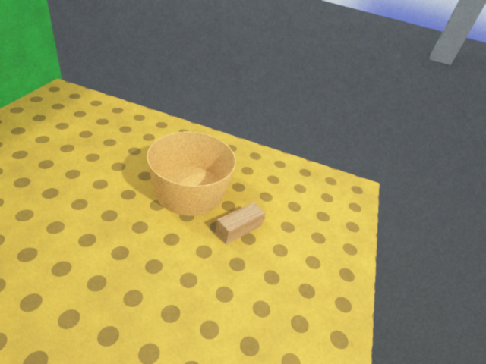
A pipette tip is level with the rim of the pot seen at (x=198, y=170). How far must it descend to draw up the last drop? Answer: ~0.07 m.
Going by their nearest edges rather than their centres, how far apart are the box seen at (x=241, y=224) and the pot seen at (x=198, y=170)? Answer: ~0.03 m.
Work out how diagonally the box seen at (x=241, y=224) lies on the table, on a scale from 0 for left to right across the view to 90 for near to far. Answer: ~38 deg.
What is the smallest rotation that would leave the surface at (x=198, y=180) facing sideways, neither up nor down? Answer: ~90 deg.
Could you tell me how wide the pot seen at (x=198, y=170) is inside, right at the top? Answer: ~0.13 m.
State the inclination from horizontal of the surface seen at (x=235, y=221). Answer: ~1 deg.
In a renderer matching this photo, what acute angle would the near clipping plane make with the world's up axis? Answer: ~41 deg.
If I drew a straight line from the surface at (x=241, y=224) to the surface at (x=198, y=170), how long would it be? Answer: ~0.16 m.
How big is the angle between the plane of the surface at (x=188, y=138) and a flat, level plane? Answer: ~83 deg.
